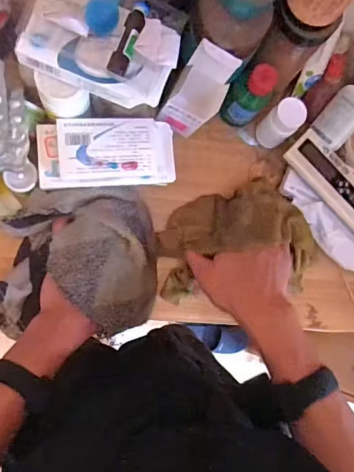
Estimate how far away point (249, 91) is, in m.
0.484
